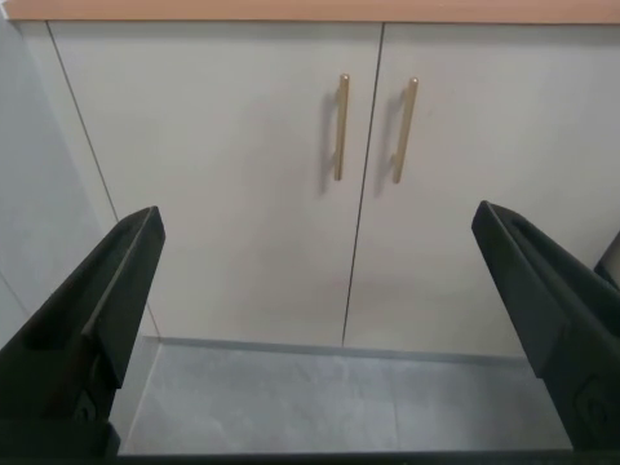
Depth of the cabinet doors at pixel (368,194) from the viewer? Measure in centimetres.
60.2 centimetres.
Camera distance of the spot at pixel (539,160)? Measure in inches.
Roughly 21.8 inches.
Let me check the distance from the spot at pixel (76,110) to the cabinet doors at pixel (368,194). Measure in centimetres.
About 40.7 centimetres apart.
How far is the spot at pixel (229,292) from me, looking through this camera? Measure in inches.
About 30.2 inches from the camera.
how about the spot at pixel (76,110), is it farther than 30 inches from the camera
no
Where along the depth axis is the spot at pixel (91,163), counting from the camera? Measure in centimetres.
Close to 58.6 centimetres.
